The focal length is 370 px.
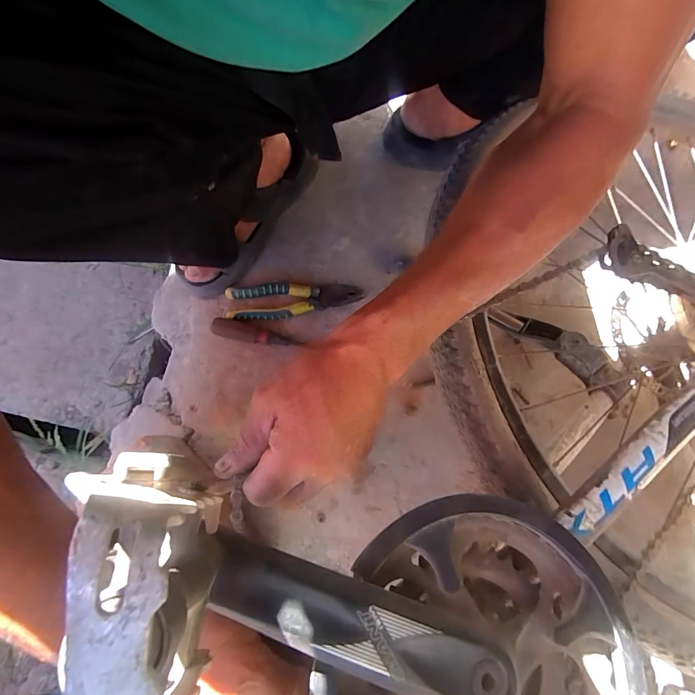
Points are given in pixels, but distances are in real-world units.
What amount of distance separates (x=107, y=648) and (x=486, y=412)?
274 millimetres

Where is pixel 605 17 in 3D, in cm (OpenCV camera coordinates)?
(13.6, -17.4, 20.0)

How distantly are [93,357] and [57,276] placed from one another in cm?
18.9

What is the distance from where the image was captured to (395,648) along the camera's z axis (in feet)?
0.583

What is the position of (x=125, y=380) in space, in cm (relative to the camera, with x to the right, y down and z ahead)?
(-42.7, 6.4, 71.4)

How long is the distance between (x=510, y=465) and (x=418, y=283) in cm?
16.1

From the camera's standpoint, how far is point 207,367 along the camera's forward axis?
52.1cm

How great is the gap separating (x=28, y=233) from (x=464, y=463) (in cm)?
48.6

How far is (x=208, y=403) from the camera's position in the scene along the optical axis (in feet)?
1.681

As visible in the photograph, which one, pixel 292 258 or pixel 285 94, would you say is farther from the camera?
pixel 292 258

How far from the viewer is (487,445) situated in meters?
0.289

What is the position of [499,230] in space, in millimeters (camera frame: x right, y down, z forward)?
(99, -76, 241)

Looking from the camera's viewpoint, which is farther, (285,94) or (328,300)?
(328,300)

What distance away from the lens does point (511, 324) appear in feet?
1.544

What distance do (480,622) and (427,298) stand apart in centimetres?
19.7

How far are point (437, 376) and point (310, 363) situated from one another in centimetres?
13.7

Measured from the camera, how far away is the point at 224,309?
54.7 centimetres

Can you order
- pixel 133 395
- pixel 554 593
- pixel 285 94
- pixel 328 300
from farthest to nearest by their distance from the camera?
pixel 133 395 → pixel 328 300 → pixel 285 94 → pixel 554 593

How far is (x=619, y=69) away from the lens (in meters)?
0.214

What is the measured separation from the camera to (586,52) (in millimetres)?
216

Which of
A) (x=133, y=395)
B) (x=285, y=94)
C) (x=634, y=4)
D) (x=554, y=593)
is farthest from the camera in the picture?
(x=133, y=395)

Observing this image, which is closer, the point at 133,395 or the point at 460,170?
the point at 460,170

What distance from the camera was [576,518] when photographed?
248 millimetres
